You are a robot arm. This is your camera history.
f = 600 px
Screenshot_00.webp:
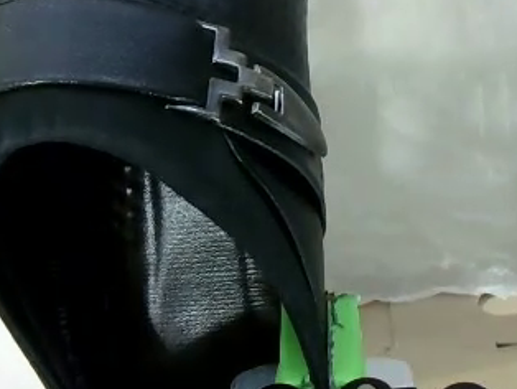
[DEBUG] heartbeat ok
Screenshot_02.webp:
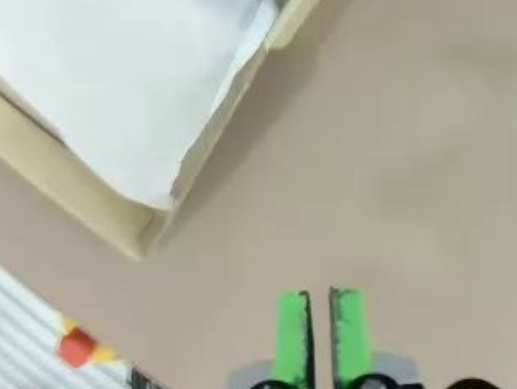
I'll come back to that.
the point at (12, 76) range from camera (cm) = 45.6
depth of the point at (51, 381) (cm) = 73.9
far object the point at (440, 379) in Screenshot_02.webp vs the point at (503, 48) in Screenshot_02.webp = point at (440, 379) in Screenshot_02.webp
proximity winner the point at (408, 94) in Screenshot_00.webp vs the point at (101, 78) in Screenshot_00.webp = point at (101, 78) in Screenshot_00.webp
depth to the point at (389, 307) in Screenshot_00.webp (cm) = 31.3
